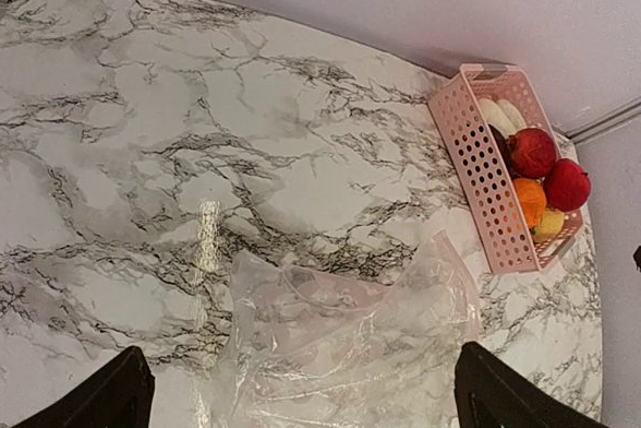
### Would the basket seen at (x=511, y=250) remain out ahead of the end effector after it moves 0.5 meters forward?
No

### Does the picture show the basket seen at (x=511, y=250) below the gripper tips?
No

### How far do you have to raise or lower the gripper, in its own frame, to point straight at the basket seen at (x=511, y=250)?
0.172 meters down

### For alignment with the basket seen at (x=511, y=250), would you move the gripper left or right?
Right

